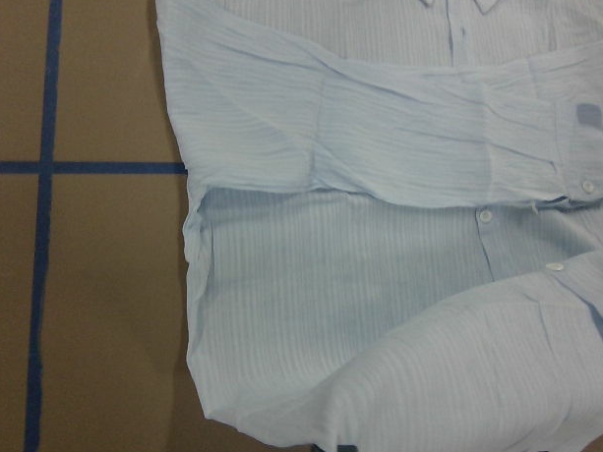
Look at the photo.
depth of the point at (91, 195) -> That's 36.5 cm.
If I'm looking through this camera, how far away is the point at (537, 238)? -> 42.0 cm.
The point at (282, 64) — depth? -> 39.7 cm.
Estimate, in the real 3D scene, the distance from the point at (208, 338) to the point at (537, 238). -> That's roughly 30.6 cm.
